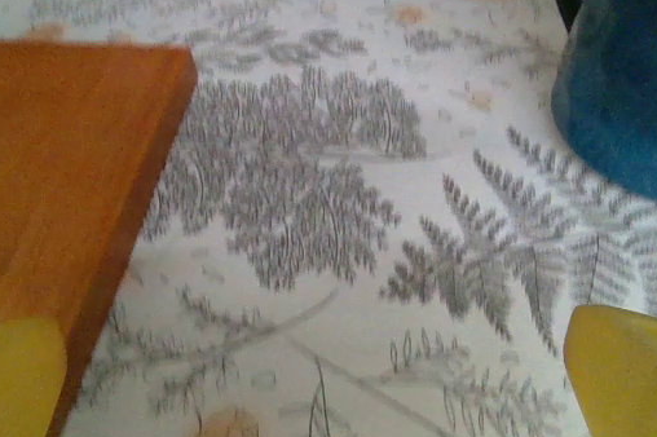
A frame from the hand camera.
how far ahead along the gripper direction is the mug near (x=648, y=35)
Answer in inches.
2.8 in
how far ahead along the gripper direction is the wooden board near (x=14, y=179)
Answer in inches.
3.4 in
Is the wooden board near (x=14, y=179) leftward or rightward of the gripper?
Left
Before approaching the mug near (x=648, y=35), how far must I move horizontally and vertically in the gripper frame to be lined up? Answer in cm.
Right: 9.5 cm and up: 4.0 cm
